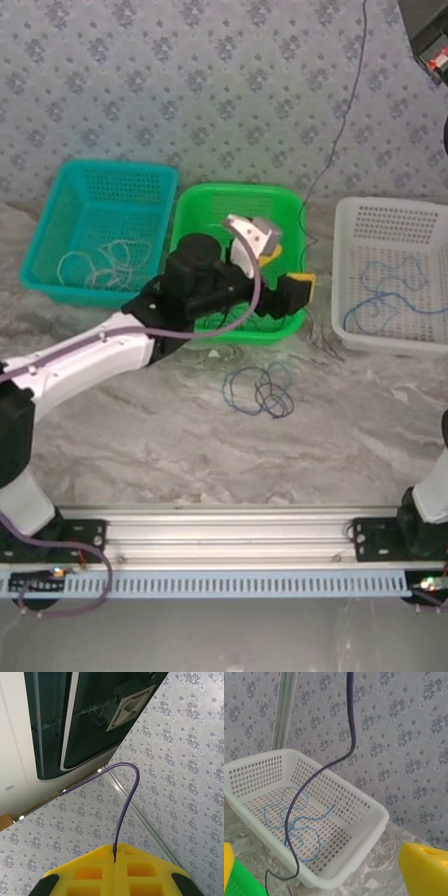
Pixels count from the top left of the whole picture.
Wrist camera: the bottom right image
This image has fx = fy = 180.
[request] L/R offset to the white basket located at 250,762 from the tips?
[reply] 16.3 cm to the left
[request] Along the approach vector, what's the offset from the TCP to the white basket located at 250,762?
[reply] About 36.9 cm
